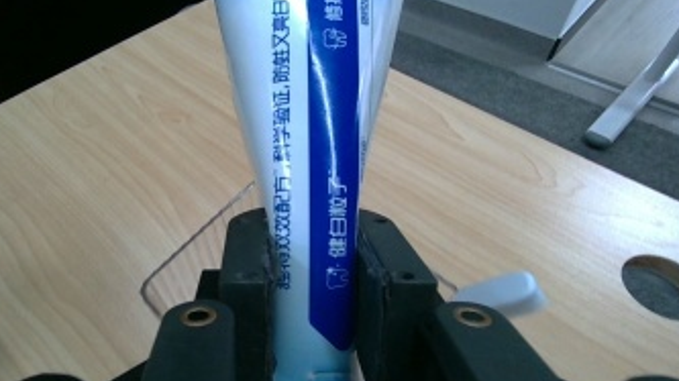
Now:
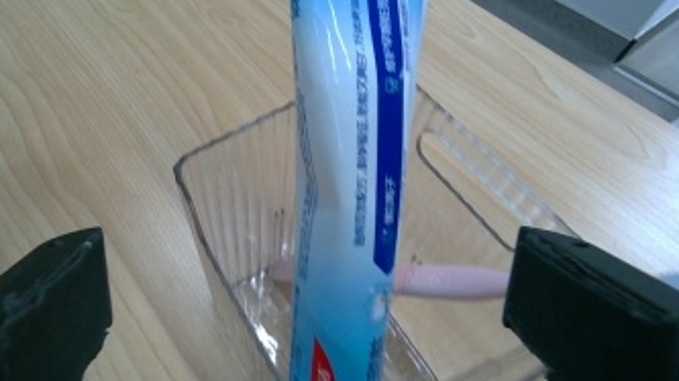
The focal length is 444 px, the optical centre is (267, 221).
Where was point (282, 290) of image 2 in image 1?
hidden
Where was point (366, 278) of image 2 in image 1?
[294, 347]
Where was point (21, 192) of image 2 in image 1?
[22, 307]
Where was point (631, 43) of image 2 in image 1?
[557, 42]
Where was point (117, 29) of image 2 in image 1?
[82, 144]
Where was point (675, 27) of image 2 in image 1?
[594, 20]
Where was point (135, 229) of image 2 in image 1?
[122, 322]
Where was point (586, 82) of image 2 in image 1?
[484, 120]
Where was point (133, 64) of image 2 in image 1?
[101, 174]
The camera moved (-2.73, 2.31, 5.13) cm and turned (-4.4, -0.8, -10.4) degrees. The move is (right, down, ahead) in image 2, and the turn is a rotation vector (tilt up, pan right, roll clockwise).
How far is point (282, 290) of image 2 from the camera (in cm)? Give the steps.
Same point in image 1: hidden, so can't triangulate
Estimated depth ≈ 23.8 cm
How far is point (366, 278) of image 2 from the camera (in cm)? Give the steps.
Same point in image 1: (294, 347)
Lens distortion: small
With the camera's turn undone = (294, 347) rotated by (4.4, 0.8, 10.4) degrees = (280, 314)
Parallax in x = 280 - 366 = -86 px
Pixels from centre = 280 - 267 = 13 px
Depth = (focal length * move right - pixels from centre * move ahead) / parallax = (444 * (-2.73) - 13 * 5.13) / (-86) = (-1212.12 - 66.69) / (-86) = -1278.81 / (-86) = 14.9 cm
